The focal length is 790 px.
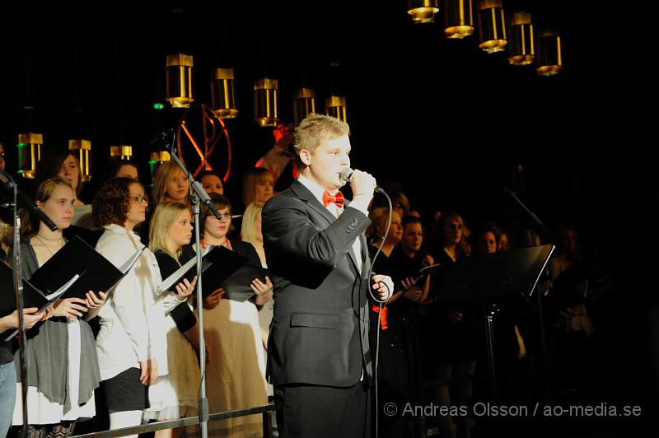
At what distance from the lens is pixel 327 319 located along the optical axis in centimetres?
263

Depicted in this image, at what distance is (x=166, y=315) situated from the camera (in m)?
4.17

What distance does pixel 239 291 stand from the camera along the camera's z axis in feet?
14.4

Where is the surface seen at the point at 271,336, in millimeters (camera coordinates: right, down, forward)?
(-201, 407, 2727)

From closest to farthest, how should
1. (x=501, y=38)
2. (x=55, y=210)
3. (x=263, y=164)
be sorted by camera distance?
(x=55, y=210) → (x=501, y=38) → (x=263, y=164)

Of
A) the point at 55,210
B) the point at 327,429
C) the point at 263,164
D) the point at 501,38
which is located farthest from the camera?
the point at 263,164

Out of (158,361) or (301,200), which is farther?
(158,361)

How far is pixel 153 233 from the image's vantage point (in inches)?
171

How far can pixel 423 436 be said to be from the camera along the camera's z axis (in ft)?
14.4

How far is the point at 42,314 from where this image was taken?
3.21 metres

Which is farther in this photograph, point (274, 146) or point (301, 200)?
point (274, 146)

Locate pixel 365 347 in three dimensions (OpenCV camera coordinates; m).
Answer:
(0.12, 0.44, 2.71)

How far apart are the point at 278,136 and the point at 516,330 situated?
4.65 metres

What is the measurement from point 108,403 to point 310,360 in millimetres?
1665

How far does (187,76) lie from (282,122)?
13.0 feet

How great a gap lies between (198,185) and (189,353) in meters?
1.24

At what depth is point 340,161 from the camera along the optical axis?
283 centimetres

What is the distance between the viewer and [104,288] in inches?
136

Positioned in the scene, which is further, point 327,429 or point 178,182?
point 178,182

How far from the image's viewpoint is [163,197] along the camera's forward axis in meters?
4.93

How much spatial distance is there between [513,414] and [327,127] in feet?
9.08

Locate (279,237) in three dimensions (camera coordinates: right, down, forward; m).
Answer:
(-0.17, 0.06, 2.68)

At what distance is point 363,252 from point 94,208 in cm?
191
